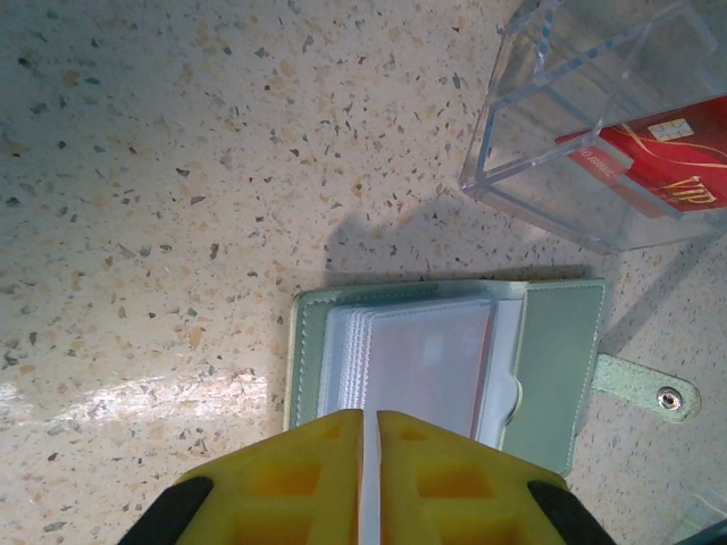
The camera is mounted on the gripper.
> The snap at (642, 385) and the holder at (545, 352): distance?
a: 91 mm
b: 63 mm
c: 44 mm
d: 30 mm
b
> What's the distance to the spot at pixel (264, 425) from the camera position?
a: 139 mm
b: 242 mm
a
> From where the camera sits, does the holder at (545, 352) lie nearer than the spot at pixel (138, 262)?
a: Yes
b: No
b
